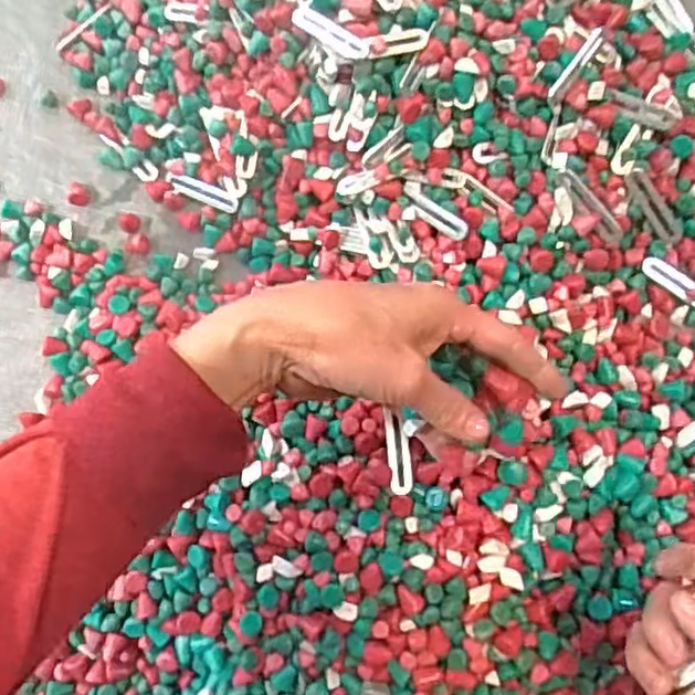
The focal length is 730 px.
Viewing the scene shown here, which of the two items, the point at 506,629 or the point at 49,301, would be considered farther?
the point at 49,301

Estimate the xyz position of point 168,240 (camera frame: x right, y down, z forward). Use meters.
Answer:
(-0.129, -0.077, 0.524)

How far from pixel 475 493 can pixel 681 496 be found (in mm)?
127

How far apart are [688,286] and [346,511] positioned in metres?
0.260

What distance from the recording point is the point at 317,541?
17.08 inches

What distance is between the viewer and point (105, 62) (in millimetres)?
520

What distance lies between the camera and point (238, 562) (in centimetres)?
44.6

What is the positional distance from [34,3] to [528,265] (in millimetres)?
410

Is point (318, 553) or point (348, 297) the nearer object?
point (348, 297)

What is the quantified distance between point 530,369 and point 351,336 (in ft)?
0.326

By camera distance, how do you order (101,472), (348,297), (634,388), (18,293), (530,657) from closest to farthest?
(101,472) < (348,297) < (530,657) < (634,388) < (18,293)

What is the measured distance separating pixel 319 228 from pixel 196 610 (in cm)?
25.9

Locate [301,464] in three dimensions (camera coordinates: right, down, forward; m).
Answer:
(-0.029, 0.073, 0.455)

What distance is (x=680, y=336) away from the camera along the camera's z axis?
0.474 meters

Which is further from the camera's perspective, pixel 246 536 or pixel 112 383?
pixel 246 536

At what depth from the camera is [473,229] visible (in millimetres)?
466

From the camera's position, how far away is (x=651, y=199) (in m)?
0.468

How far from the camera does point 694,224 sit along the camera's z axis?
0.473 metres

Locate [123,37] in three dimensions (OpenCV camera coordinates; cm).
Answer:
(-15.8, -21.9, 51.5)

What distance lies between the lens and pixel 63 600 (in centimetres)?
28.4

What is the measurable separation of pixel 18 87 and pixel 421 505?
0.414 metres

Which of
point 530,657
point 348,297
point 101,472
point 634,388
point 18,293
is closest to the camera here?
point 101,472

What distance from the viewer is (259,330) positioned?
29.3 cm
